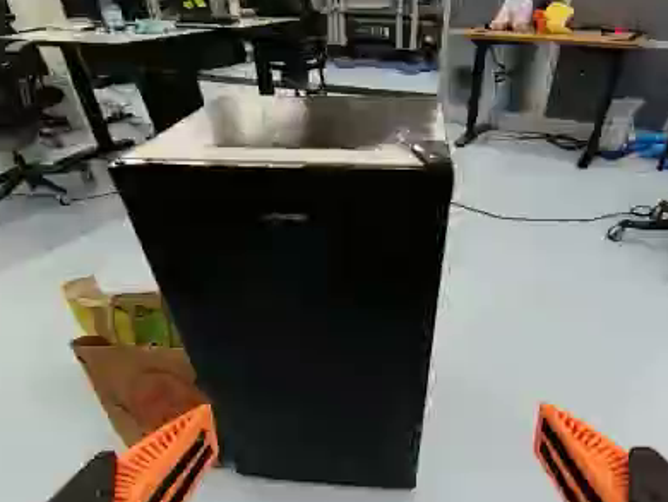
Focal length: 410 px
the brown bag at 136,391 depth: 1.01 m
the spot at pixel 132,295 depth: 1.24 m
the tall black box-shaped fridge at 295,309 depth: 0.66 m
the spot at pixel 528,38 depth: 2.54 m
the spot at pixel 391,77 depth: 5.15 m
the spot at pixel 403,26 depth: 5.59 m
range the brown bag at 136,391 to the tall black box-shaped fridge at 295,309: 0.61 m
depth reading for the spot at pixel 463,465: 0.94 m
